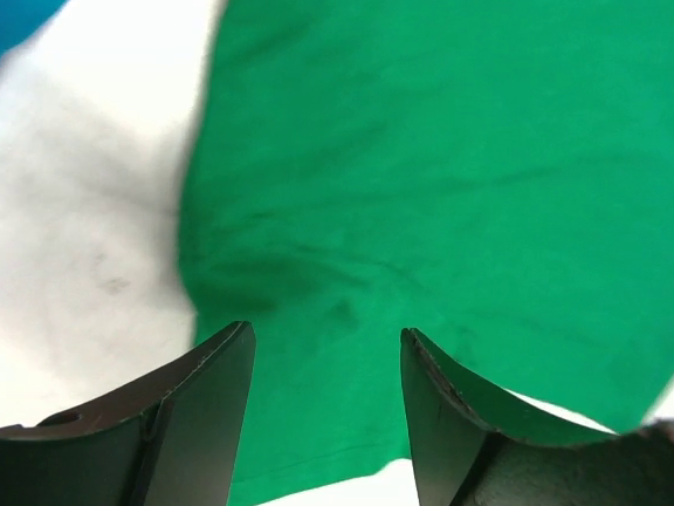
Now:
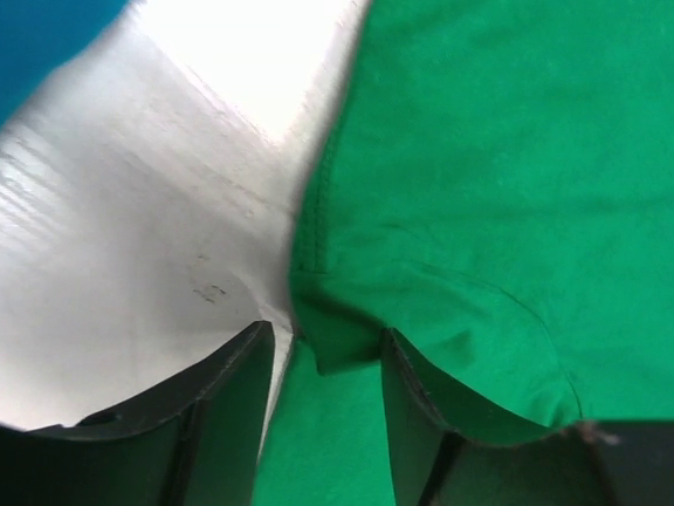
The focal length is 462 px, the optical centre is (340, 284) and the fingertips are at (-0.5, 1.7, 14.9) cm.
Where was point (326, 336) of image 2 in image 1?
[217, 312]
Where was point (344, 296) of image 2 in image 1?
[225, 277]
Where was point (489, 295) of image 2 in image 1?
[366, 267]
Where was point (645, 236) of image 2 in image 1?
[512, 207]
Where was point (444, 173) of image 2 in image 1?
[299, 169]
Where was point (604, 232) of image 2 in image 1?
[470, 206]
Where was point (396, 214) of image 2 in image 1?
[260, 207]
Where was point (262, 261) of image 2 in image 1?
[153, 255]
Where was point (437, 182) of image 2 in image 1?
[293, 177]
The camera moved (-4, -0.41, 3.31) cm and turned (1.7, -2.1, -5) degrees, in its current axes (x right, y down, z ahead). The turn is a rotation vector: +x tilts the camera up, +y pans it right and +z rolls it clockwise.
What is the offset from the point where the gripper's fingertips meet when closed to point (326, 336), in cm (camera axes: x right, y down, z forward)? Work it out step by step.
Match in image 1: (217, 312)
Lens distortion: small
With the camera's turn undone = (217, 312) rotated by (-1.7, 2.1, 5) degrees = (232, 315)
Shift in x = 232 − 326 = -94 px
Pixels from centre = 232 − 340 = -108 px
Depth = (focal length × move right − pixels from centre × move ahead) ÷ shift = (462 × (-4) − (-108) × 3.31) ÷ (-94) = (-1848 − (-357.48)) ÷ (-94) = -1490.52 ÷ (-94) = 15.9 cm
Right of the camera = (x − centre x) × depth ÷ focal length = (326 − 340) × 15.9 ÷ 462 = -0.5 cm
Down from the camera = (y − centre y) × depth ÷ focal length = (336 − 284) × 15.9 ÷ 462 = 1.8 cm
From the fingertips = (right, down, depth) − fingertips = (-0.5, 1.8, 15.9) − (-0.5, 1.7, 14.9) = (0.0, 0.1, 1.0) cm
Would the fingertips close on that exact spot? maybe
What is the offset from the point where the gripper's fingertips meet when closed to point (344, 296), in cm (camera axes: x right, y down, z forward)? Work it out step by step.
Match in image 1: (225, 277)
Lens distortion: small
With the camera's turn undone = (225, 277) rotated by (-1.7, 2.1, 5) degrees = (243, 282)
Shift in x = 243 − 344 = -101 px
Pixels from centre = 243 − 340 = -97 px
Depth = (focal length × move right − pixels from centre × move ahead) ÷ shift = (462 × (-4) − (-97) × 3.31) ÷ (-101) = (-1848 − (-321.07)) ÷ (-101) = -1526.93 ÷ (-101) = 15.1 cm
Right of the camera = (x − centre x) × depth ÷ focal length = (344 − 340) × 15.1 ÷ 462 = 0.1 cm
Down from the camera = (y − centre y) × depth ÷ focal length = (296 − 284) × 15.1 ÷ 462 = 0.4 cm
From the fingertips = (right, down, depth) − fingertips = (0.1, 0.4, 15.1) − (-0.5, 1.7, 14.9) = (0.6, -1.3, 0.2) cm
Would the fingertips close on that exact spot? maybe
